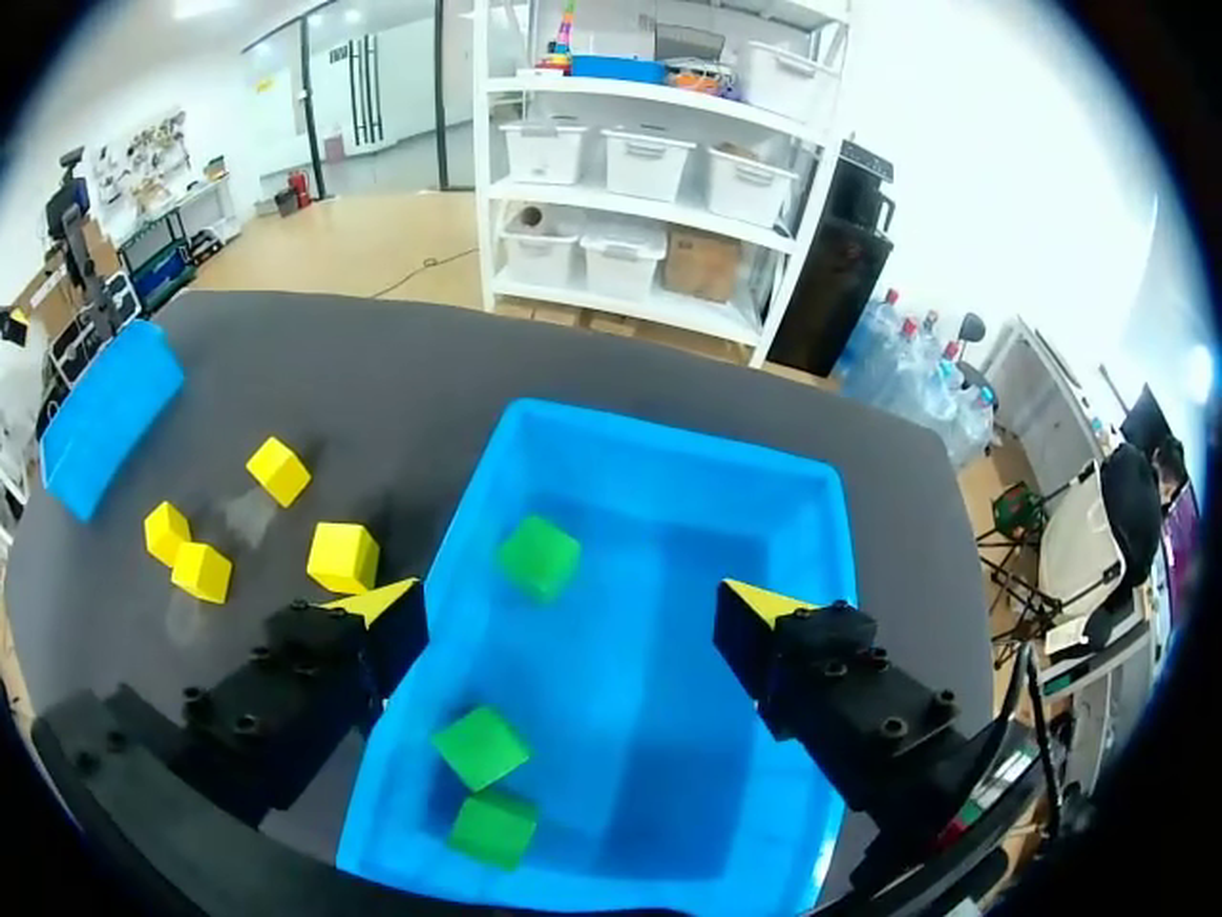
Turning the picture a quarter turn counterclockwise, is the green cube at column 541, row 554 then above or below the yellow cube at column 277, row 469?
above
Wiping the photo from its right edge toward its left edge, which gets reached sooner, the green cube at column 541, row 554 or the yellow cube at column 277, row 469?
the green cube
